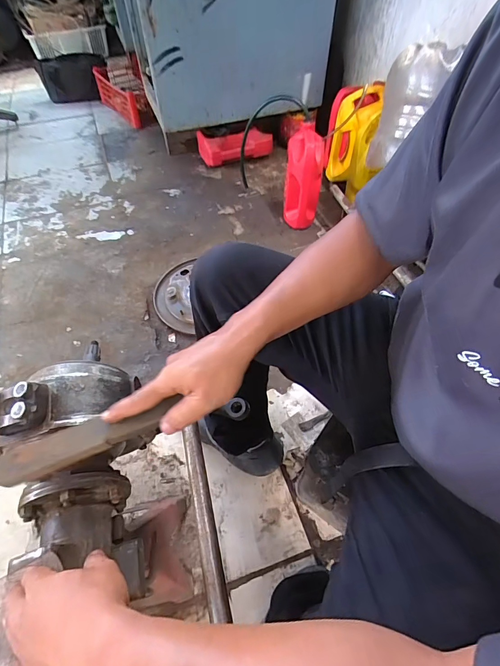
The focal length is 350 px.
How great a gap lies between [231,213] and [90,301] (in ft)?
1.831

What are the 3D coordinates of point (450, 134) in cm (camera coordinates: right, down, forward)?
(13.7, -13.5, 23.6)

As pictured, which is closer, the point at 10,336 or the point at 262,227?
the point at 10,336

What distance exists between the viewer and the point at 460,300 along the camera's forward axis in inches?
10.12

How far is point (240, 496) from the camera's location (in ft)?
2.305

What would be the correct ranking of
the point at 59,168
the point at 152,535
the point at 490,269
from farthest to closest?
the point at 59,168, the point at 152,535, the point at 490,269

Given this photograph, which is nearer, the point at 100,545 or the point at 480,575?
the point at 480,575

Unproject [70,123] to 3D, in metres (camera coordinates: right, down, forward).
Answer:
(-0.826, -0.965, 1.593)

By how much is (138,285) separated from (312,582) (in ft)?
2.773

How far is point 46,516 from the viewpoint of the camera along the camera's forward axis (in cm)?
39.5

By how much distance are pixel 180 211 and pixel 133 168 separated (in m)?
0.347

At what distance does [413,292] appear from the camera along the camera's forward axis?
1.431ft

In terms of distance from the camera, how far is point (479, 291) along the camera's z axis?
23.5 cm

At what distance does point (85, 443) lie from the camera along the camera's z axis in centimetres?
35.0

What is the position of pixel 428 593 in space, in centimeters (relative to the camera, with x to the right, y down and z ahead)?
(13.5, 19.8, 26.2)

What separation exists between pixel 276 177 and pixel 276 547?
1176 millimetres

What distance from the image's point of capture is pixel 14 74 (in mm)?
1801

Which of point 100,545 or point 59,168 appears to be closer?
point 100,545

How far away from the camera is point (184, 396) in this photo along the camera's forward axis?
0.346 metres

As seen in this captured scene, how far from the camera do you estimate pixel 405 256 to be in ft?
1.154

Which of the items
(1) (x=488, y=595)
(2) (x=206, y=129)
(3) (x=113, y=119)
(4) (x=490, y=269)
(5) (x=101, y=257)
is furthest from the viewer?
(3) (x=113, y=119)

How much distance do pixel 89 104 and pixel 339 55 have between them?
4.002ft

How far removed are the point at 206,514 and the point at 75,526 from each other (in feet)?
0.489
